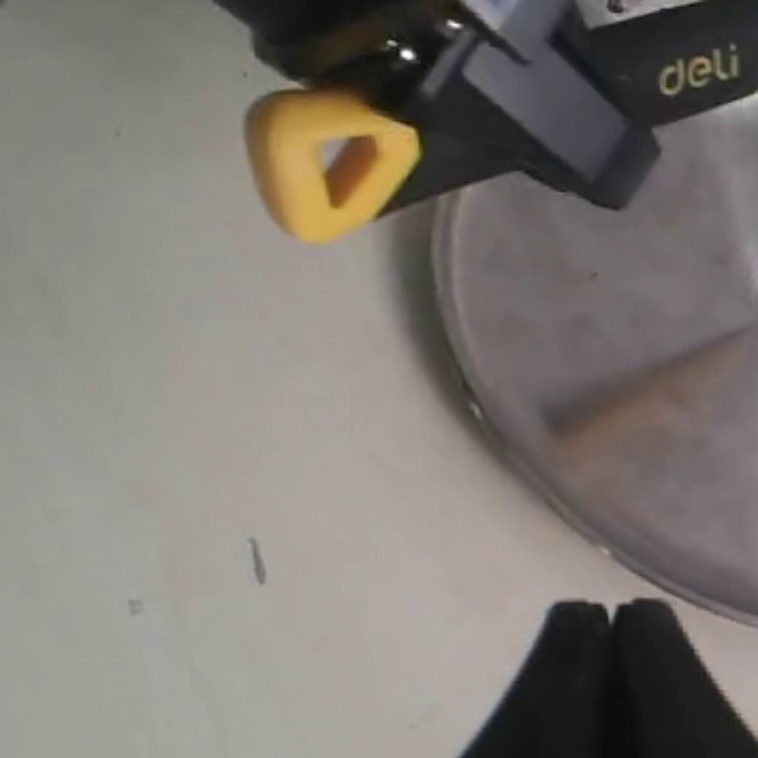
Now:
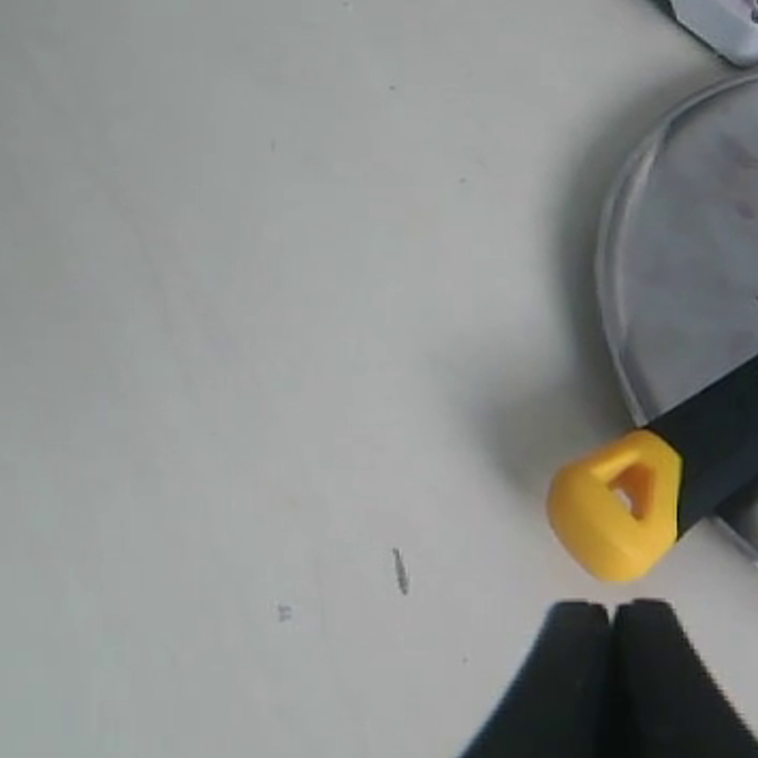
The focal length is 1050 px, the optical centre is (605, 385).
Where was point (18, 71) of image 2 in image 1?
out of view
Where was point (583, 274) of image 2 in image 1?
[423, 261]
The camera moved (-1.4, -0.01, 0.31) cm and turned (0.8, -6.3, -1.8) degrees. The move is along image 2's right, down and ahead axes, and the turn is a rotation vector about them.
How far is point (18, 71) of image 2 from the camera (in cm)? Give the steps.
Match in image 1: out of view, so can't triangulate
Estimated depth ≈ 36.0 cm
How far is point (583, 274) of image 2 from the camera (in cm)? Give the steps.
Match in image 1: (423, 261)
Lens distortion: small
With the camera's turn undone = (423, 261) rotated by (-0.8, 6.3, 1.8) degrees = (544, 274)
Shift in x = 544 - 583 = -39 px
Pixels from centre = 544 - 605 = -61 px
Depth = (focal length * move right - pixels from centre * move ahead) / shift = (1050 * (-1.4) - (-61) * 0.31) / (-39) = (-1470 - (-18.91)) / (-39) = -1451.09 / (-39) = 37.2 cm
